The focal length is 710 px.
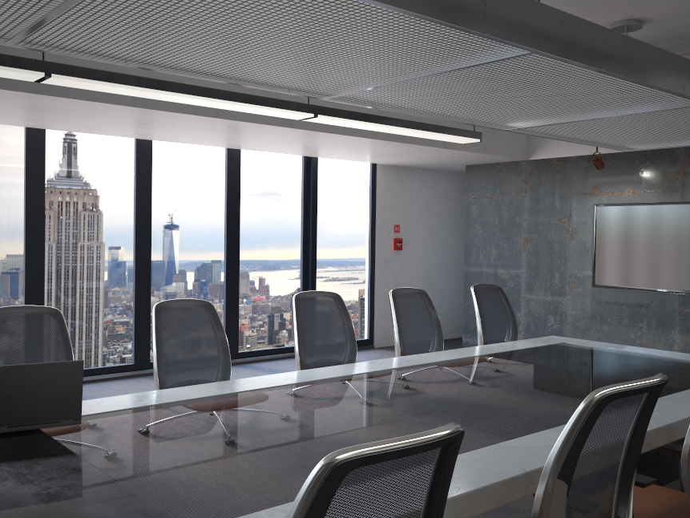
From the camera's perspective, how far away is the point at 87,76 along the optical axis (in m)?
4.21

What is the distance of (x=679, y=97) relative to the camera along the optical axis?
3838 millimetres

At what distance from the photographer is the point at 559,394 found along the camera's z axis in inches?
147

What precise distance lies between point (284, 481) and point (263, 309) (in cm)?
650

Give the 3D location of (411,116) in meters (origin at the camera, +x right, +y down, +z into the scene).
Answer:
(0.71, -1.52, 7.59)

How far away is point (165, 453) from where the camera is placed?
259cm

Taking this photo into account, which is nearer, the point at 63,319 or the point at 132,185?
the point at 63,319

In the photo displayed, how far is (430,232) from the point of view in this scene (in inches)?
418

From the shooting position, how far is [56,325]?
364 cm

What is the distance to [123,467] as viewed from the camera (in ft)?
7.96

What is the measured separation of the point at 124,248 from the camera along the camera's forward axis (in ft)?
24.8

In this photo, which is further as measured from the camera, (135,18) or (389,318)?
(389,318)

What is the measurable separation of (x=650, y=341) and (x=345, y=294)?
3.76 meters

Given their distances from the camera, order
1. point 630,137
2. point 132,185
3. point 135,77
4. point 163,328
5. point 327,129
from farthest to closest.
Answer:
point 132,185, point 327,129, point 630,137, point 135,77, point 163,328

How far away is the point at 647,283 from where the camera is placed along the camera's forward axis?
25.5ft

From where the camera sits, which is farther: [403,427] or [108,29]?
[403,427]

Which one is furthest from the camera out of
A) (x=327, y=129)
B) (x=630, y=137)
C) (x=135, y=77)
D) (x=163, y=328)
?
(x=327, y=129)

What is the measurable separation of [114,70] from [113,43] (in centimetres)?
277

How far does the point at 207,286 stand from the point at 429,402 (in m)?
5.19

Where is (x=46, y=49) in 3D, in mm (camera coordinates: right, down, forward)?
(-1227, -860, 2866)

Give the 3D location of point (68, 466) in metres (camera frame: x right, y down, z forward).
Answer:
(-0.95, 0.71, 2.42)

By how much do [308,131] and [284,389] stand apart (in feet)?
11.6

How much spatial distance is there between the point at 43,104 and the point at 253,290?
3.81m
